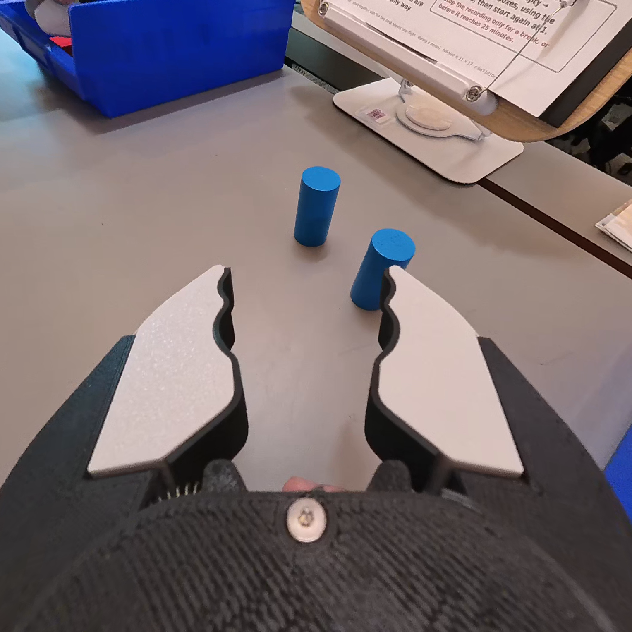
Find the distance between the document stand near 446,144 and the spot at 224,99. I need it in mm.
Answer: 285 mm.
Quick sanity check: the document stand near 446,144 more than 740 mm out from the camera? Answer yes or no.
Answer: No.
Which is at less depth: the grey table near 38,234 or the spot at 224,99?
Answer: The grey table near 38,234.
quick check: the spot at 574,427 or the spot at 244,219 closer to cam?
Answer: The spot at 574,427.
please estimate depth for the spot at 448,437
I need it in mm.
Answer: 69 mm.
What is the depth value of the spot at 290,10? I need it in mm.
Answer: 395 mm.
